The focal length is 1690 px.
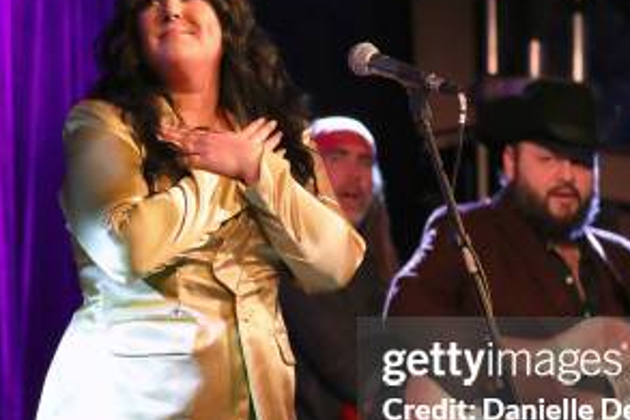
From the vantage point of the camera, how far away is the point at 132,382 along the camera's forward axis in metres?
2.66

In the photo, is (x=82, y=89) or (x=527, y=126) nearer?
(x=527, y=126)

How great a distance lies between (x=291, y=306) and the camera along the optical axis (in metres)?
4.64

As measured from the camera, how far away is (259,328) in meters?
2.78

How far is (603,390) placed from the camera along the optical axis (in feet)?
13.9

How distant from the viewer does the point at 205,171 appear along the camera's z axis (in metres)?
2.75

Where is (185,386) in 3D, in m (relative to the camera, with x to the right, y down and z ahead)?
(-0.20, 0.28, 2.66)

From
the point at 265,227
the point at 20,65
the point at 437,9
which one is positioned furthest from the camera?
the point at 437,9

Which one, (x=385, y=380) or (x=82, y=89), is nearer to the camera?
(x=385, y=380)

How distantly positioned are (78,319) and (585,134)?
2056 mm

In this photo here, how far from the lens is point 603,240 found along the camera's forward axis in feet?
14.7

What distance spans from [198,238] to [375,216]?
2.43m

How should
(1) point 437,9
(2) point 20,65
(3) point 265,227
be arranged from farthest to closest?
(1) point 437,9
(2) point 20,65
(3) point 265,227

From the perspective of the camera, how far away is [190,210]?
2709mm

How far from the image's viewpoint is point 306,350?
15.1 feet

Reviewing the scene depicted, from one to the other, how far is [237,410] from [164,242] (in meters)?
0.30

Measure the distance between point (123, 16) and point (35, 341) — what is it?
2293 mm

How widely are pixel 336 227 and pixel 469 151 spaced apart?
335cm

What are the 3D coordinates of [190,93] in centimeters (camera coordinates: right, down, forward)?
(-22, -20, 292)

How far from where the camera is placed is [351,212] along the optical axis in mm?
4979

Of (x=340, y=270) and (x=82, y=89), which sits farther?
(x=82, y=89)

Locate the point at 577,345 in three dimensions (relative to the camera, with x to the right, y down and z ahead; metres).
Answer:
(0.64, 0.33, 4.17)

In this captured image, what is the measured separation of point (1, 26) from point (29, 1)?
0.17m
